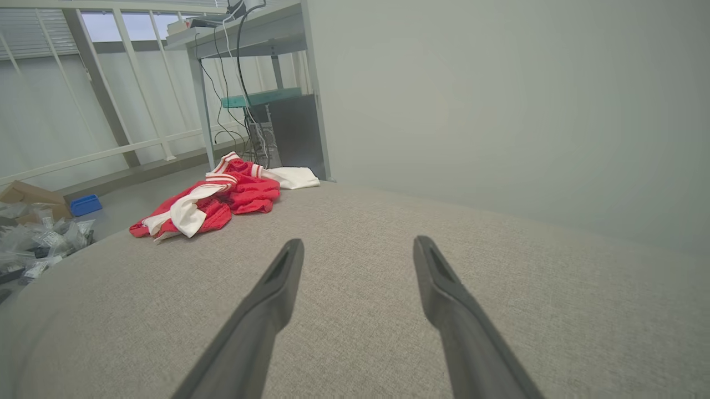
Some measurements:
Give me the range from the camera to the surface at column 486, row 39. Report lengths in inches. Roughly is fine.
20in
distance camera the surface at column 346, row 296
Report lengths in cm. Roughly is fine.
24cm
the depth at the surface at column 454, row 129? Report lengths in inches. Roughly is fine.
25in
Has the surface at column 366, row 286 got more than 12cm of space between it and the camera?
yes
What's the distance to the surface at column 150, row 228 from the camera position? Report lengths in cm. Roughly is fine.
39cm
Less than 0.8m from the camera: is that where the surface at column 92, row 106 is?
no
